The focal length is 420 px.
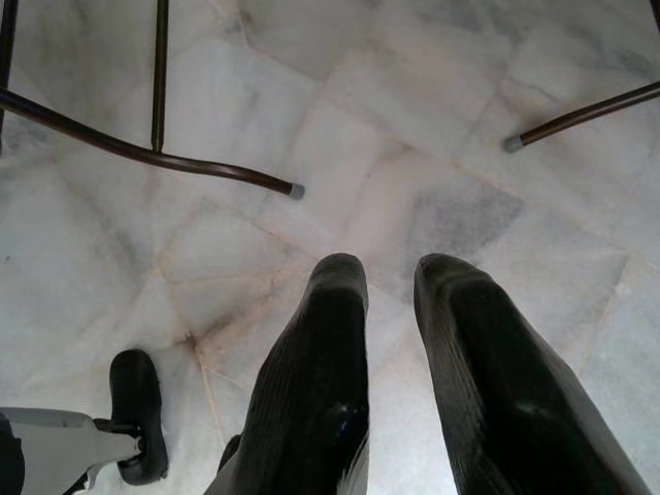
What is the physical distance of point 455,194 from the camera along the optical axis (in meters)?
0.718

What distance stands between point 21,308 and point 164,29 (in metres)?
0.530

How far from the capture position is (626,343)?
64.7cm

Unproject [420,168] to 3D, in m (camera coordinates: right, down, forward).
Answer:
(0.153, -0.131, 0.732)

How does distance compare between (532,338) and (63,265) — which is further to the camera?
(63,265)

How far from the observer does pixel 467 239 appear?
697mm

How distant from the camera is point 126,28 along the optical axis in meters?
0.865

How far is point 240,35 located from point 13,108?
1.568 feet

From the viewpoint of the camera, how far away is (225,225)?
719 mm

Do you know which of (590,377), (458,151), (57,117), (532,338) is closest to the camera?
(532,338)

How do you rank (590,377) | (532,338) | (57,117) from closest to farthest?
1. (532,338)
2. (57,117)
3. (590,377)

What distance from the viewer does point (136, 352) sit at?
2.162ft

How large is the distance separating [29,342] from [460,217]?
74.8cm

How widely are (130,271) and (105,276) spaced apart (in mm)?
44

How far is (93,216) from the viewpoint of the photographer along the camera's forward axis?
2.424ft

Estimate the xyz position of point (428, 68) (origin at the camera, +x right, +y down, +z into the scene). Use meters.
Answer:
(0.182, -0.332, 0.793)

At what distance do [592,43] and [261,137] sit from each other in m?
0.667

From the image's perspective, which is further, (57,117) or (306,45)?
(306,45)

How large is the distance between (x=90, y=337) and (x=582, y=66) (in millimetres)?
1005

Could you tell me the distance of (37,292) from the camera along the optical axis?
0.709 meters

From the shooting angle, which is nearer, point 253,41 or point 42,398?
point 42,398

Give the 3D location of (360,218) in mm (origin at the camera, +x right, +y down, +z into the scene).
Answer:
(48, -43, 713)

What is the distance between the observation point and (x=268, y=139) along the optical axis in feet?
2.494
